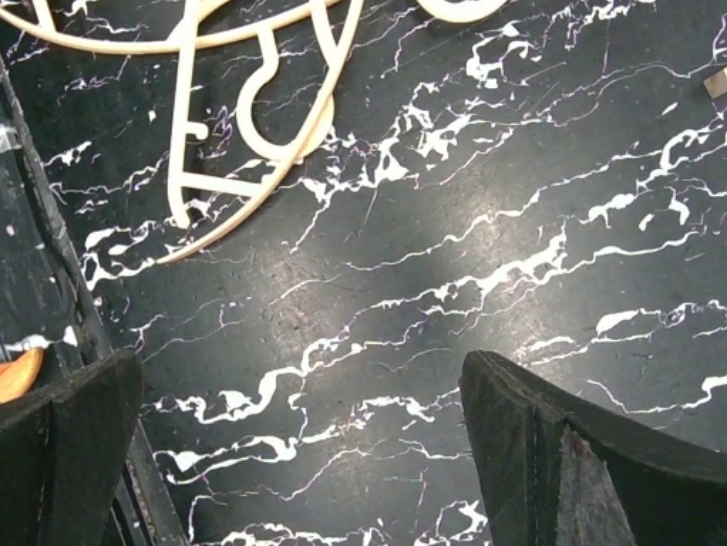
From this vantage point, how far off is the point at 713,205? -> 353 millimeters
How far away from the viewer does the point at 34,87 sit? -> 407 millimeters
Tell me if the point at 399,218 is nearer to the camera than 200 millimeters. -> no
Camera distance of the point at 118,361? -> 129 millimeters
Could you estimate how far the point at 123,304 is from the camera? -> 406 millimeters
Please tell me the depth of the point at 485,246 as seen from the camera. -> 371 millimeters
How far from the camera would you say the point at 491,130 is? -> 368 millimeters
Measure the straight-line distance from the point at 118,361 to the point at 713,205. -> 358 millimeters
